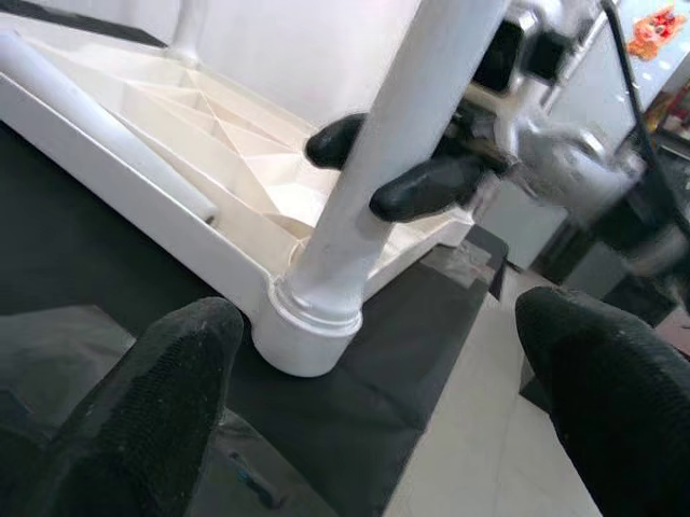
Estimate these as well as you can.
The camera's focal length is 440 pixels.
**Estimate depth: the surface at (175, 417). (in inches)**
~2.6 inches

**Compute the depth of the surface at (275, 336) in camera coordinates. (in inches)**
~8.4 inches

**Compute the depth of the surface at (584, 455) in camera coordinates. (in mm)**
~73 millimetres

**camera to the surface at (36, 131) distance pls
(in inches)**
~10.8 inches

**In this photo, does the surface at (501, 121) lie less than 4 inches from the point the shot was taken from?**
No

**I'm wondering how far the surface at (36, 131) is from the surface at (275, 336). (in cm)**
~20.9 centimetres

